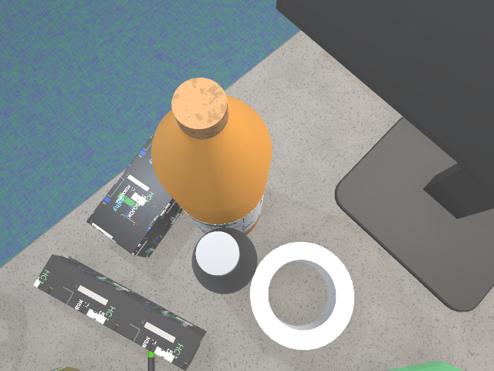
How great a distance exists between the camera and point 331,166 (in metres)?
0.53

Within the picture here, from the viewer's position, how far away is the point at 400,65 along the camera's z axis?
1.179 ft

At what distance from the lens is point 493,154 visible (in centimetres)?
35.5

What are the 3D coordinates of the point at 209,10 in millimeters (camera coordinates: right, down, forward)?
(-126, -586, 1353)

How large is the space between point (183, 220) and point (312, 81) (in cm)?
26.1

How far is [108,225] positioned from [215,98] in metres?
0.27

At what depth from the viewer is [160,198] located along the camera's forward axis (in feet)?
1.46

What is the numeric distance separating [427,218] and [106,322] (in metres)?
0.40

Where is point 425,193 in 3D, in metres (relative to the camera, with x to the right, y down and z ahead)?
(0.228, 0.010, 0.514)

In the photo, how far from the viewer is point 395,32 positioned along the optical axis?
33.5 centimetres

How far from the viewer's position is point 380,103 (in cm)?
55.3

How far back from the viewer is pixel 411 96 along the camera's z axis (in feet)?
1.25

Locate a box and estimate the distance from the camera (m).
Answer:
(121, 310), 0.443 m

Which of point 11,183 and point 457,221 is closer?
point 457,221

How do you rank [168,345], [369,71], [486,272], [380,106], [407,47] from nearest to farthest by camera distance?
[407,47], [369,71], [168,345], [486,272], [380,106]

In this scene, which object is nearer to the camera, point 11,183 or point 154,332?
point 154,332

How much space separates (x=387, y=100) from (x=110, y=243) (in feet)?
1.20

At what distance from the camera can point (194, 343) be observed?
0.43m
